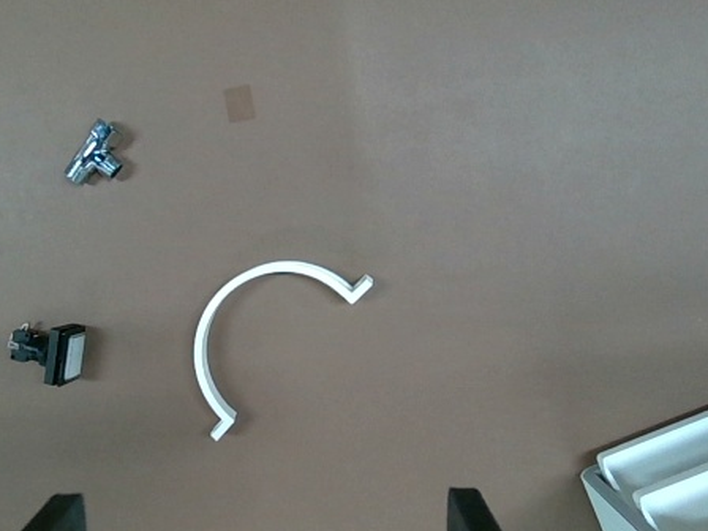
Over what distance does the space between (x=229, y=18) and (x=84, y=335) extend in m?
0.306

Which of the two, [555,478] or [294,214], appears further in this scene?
[555,478]

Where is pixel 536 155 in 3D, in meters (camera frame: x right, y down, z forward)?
(0.159, -0.096, 0.551)

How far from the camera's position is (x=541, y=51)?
54.3 cm

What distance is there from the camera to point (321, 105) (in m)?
0.533

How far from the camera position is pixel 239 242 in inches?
21.18

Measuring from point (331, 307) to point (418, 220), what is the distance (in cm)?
10.9

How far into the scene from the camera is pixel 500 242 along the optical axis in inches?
21.84

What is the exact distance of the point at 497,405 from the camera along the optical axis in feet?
1.860

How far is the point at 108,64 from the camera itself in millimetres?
517

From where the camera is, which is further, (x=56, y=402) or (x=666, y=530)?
(x=56, y=402)

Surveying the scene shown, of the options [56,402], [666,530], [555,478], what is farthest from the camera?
[555,478]

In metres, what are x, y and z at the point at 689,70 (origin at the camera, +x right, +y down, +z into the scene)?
(0.291, -0.170, 0.554)

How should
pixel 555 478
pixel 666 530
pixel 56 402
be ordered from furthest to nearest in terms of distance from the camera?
pixel 555 478, pixel 56 402, pixel 666 530

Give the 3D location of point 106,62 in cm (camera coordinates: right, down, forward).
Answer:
(-21.5, -17.7, 51.7)

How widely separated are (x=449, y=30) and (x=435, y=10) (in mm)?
21

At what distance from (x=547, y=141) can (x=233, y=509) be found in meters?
0.438

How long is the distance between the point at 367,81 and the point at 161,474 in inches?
15.76

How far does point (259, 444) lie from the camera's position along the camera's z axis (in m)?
0.554

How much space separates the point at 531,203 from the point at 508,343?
127mm

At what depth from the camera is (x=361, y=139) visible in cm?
53.8

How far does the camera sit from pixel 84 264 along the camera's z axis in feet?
1.737
